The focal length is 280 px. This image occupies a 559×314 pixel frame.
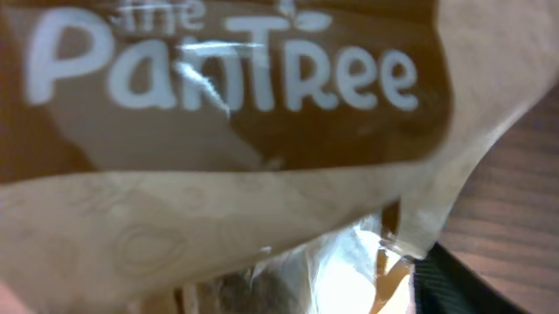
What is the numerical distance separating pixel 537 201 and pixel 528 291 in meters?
0.04

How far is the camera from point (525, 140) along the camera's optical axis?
0.09 m

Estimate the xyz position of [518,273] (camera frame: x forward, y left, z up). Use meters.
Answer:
(0.104, -0.088, -0.043)

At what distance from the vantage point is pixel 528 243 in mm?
99

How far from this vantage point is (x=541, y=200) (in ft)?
0.30

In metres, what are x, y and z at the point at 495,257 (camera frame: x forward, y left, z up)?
(0.102, -0.078, -0.036)

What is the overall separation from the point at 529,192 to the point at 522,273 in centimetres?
3.4

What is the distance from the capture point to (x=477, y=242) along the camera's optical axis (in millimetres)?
100

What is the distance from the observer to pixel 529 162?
0.290 feet

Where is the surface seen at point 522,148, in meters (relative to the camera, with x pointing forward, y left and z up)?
(0.087, -0.075, 0.003)

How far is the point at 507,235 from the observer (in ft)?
0.32

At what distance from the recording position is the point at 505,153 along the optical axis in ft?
0.29

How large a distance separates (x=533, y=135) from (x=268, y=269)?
88 millimetres

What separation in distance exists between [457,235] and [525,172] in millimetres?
29

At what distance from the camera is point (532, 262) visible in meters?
0.10

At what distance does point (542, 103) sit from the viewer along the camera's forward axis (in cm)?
8.2
